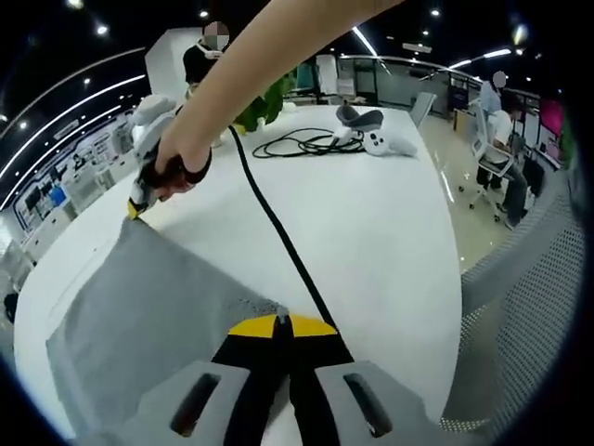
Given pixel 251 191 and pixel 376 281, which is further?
pixel 251 191

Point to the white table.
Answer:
[370,232]

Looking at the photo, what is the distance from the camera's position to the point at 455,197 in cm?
153.1

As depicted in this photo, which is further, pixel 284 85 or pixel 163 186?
pixel 284 85

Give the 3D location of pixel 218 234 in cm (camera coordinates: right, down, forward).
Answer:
(-10.0, 1.2, 25.9)

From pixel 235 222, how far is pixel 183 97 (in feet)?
10.472

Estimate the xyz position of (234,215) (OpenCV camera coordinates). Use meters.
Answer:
(-0.086, -0.017, 0.291)

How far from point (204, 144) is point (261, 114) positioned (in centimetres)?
37.7

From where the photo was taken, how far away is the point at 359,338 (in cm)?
13.5

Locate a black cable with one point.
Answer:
(277, 225)

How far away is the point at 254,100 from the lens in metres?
0.445

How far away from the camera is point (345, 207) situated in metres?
0.272

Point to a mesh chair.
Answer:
(529, 307)

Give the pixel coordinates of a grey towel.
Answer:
[140, 307]

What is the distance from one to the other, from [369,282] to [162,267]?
231mm

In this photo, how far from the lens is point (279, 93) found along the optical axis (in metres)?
0.464

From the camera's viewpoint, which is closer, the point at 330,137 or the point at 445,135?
the point at 330,137

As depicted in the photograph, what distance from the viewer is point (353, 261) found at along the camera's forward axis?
19.9cm

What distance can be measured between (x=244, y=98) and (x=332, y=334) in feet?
0.577

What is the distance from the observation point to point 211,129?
0.155m

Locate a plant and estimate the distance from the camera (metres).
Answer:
[264,97], 0.444 metres

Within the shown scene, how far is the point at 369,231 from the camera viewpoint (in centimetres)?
22.8
